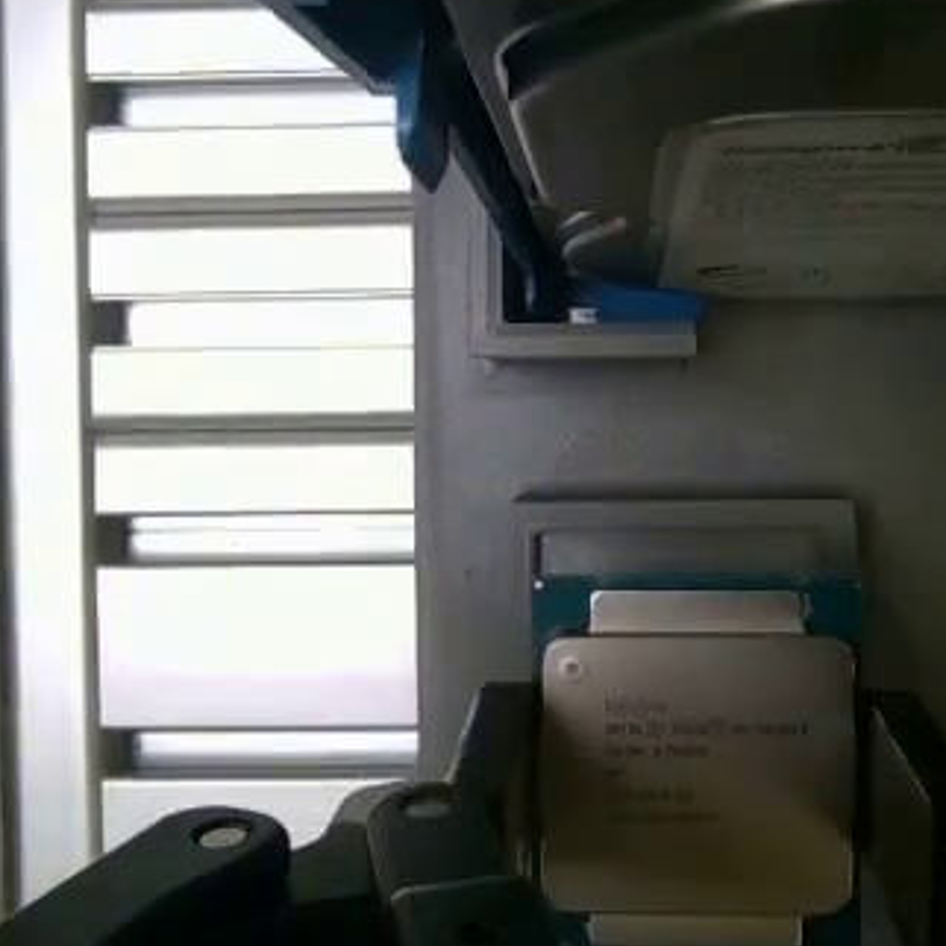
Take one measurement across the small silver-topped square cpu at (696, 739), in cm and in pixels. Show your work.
Actual size ≈ 3.3 cm
Edges: (696, 636), (696, 915)
Apparent size = 915 − 636 = 279 px
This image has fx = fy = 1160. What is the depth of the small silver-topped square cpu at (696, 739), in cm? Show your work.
Distance = focal length × actual size ÷ apparent size = 1160 × 3.3 ÷ 279 = 13.7 cm
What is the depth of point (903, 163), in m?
0.097
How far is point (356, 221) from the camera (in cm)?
21.0
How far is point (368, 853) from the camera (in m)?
0.103
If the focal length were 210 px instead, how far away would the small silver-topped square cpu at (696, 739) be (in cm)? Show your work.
Distance = focal length × actual size ÷ apparent size = 210 × 3.3 ÷ 279 = 2.5 cm
